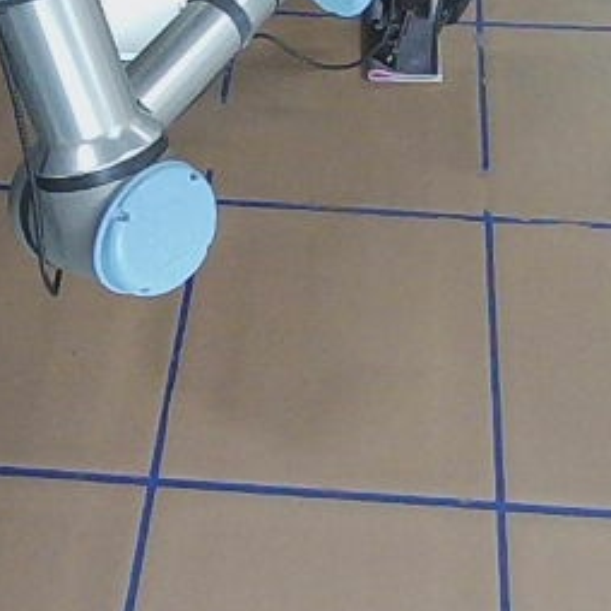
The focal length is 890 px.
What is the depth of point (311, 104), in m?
1.352
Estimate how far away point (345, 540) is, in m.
0.983
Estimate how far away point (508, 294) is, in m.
1.166
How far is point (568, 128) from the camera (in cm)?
133.5
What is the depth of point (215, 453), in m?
1.041
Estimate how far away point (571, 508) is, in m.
1.002
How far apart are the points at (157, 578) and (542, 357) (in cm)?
52.7
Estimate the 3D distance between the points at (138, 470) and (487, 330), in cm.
46.2
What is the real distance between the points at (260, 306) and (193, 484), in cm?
24.4
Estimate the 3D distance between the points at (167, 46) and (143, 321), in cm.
38.3
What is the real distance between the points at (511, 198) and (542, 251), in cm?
9.5
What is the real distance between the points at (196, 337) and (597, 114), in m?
0.695
